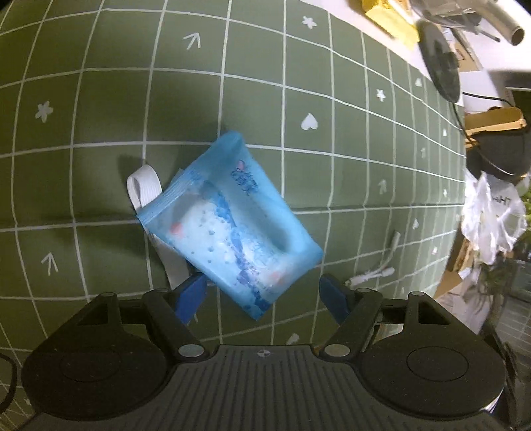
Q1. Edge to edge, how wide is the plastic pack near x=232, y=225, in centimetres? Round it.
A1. 7 centimetres

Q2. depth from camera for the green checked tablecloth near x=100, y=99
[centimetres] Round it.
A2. 11 centimetres

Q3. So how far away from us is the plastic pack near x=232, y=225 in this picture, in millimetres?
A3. 143 millimetres

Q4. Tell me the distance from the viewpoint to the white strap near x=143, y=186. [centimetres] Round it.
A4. 13 centimetres

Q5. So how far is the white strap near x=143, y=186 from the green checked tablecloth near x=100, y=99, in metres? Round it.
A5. 0.06 metres

